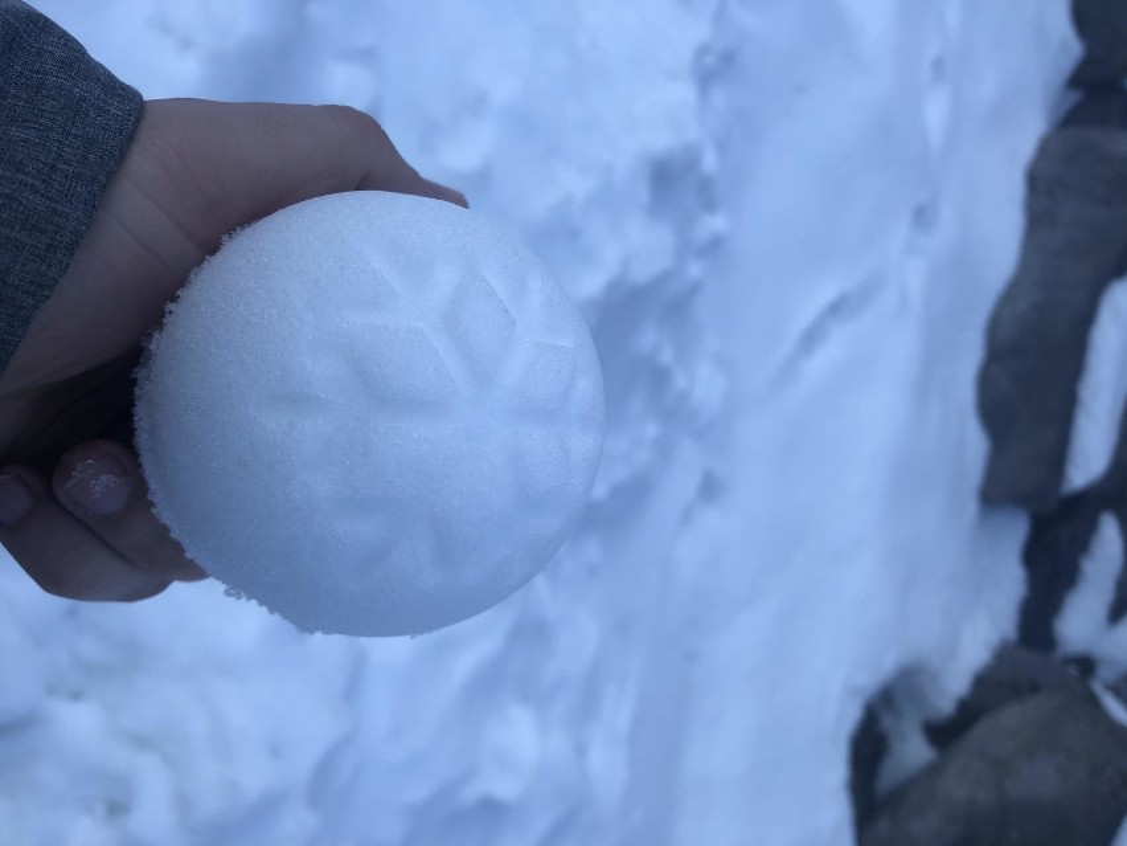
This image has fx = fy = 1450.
Q1. Check which of point <3, 715> and point <23, 23> is farther from the camera.
A1. point <3, 715>

Q2. Which sits in front relative to the camera, point <357, 217> or point <3, 452>?
A2. point <357, 217>

Q3. What depth would a depth sensor at the camera report for the white snowball at <371, 415>, in centimeters? Just the number.
A3. 22.1

Q4. Give the 3D distance separating point <3, 452> and the white snowball at <371, 415>. Answer in centimeters. Just the number.
A4. 10.1

Q5. In three-dimensional space, how far apart are point <23, 23> and point <357, 217>, in centimeters? Just the number.
A5. 5.9

